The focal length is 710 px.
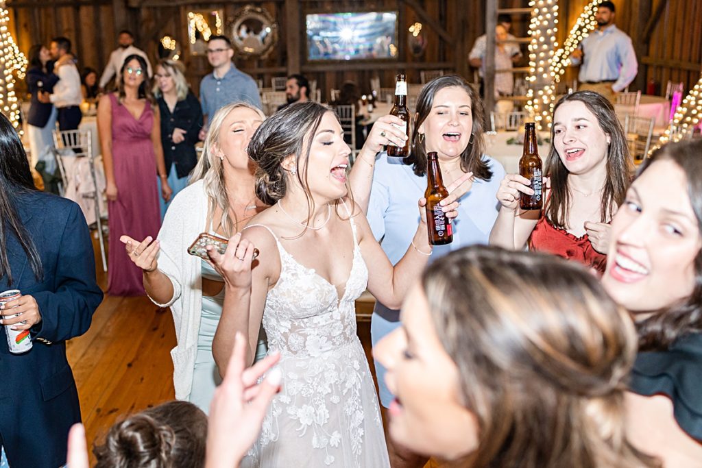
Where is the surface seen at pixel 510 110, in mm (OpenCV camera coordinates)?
(1773, -1373, 7914)

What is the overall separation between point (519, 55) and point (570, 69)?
2.06 meters

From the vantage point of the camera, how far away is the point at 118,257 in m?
4.92

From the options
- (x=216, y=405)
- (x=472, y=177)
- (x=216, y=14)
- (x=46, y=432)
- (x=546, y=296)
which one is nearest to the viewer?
(x=546, y=296)

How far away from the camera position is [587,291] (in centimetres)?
85

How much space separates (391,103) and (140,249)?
725cm

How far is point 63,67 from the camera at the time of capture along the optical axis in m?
7.37

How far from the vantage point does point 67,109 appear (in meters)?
7.03

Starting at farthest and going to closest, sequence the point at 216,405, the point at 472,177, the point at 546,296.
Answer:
the point at 472,177 > the point at 216,405 > the point at 546,296

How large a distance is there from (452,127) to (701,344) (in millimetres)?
1434

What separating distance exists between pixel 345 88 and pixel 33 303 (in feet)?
19.2

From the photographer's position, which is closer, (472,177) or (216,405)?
(216,405)

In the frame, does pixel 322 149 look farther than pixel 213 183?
No

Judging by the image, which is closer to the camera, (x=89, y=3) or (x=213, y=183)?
(x=213, y=183)

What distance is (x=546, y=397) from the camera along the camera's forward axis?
32.5 inches

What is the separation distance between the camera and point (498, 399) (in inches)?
32.5

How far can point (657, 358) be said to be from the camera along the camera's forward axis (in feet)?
3.83

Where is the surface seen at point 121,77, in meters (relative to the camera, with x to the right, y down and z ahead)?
(-1.55, -1.06, 4.82)

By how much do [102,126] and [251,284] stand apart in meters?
3.41

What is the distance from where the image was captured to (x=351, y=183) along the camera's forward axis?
242 cm

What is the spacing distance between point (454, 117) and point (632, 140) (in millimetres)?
4683

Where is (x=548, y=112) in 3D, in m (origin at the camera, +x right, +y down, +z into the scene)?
(1.81, -1.11, 6.52)

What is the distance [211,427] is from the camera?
982 mm
